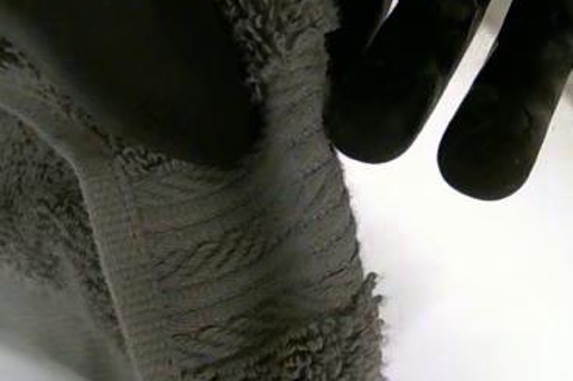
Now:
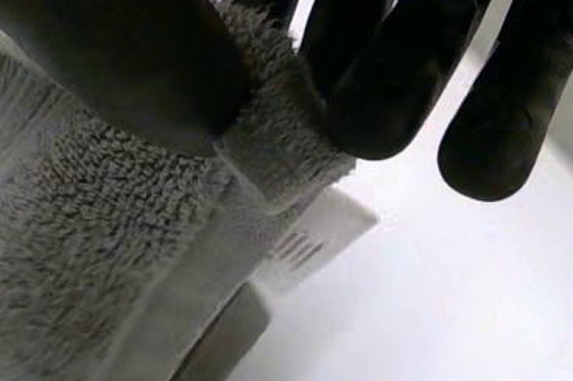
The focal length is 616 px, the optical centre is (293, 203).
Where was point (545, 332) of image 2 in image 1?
out of view
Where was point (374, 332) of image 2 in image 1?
out of view
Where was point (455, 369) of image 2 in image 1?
out of view
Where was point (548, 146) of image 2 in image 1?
out of view
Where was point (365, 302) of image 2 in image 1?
out of view
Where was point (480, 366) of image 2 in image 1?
out of view
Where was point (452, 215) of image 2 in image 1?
out of view
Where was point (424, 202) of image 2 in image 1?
out of view
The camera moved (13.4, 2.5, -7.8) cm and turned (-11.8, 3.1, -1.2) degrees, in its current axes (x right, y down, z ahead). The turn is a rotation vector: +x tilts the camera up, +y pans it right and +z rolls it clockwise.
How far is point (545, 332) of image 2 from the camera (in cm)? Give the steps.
Match in image 1: out of view, so can't triangulate
Estimated depth: about 50.0 cm
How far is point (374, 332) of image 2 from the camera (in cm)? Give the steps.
Match in image 1: out of view, so can't triangulate
Estimated depth: about 41.8 cm
